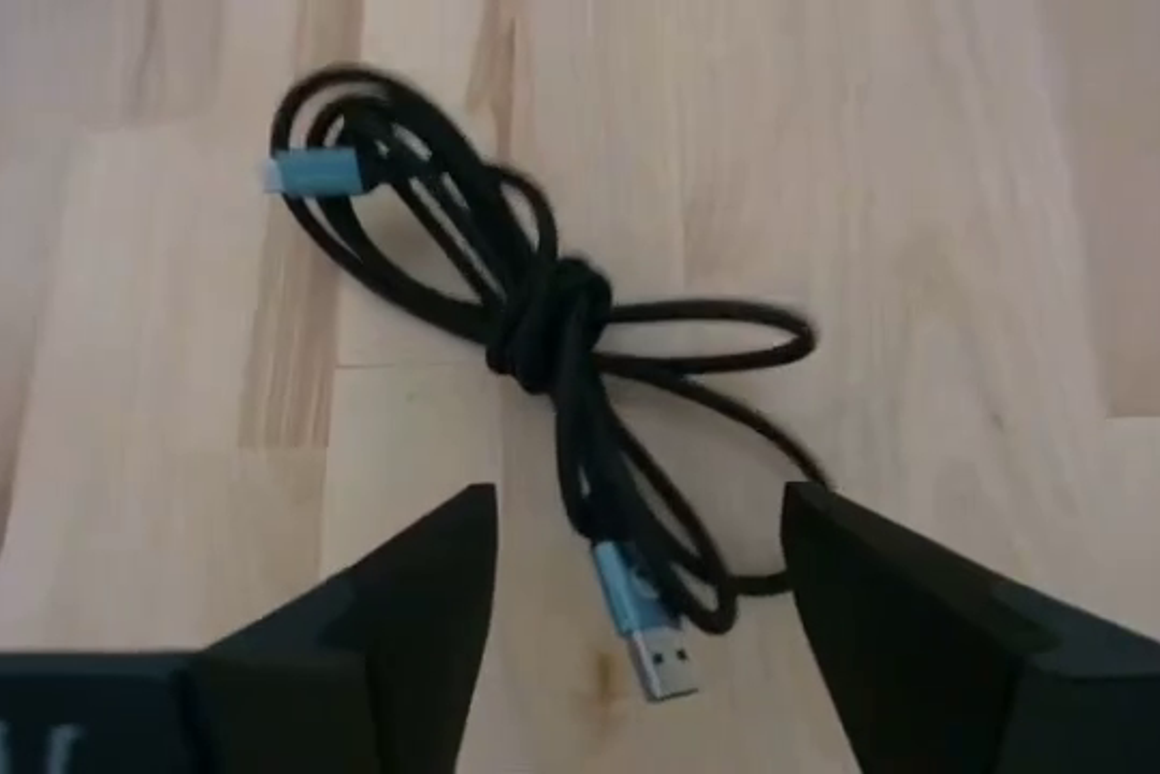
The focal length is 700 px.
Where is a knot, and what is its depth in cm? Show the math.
Position in the image: (559, 302)
Endpoints: (512, 377), (585, 263)
Size in pixels = sqrt((585 - 512)^2 + (377 - 263)^2) = 135 px
True size ≈ 3.0 cm
Depth = focal length * true size / size in pixels = 700 * 3.0 / 135 = 15.6 cm
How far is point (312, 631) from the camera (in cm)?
6.2
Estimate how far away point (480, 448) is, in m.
0.17
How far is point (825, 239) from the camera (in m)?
0.17
